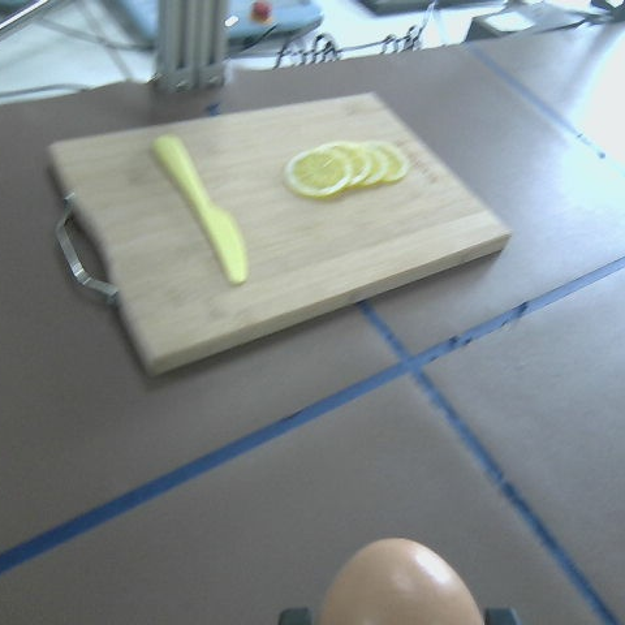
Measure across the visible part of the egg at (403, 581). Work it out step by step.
Real size ≈ 3.4 cm
Edge pixels: (332, 581), (462, 581)
Size in pixels = 462 - 332 = 130 px
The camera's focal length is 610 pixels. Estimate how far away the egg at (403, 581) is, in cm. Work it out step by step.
Depth = focal length * real size / size in pixels = 610 * 3.4 / 130 = 16.0 cm
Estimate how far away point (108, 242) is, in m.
0.441
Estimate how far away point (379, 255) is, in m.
0.490
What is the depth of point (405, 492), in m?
0.375
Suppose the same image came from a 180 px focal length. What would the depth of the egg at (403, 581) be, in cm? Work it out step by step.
Depth = focal length * real size / size in pixels = 180 * 3.4 / 130 = 4.7 cm
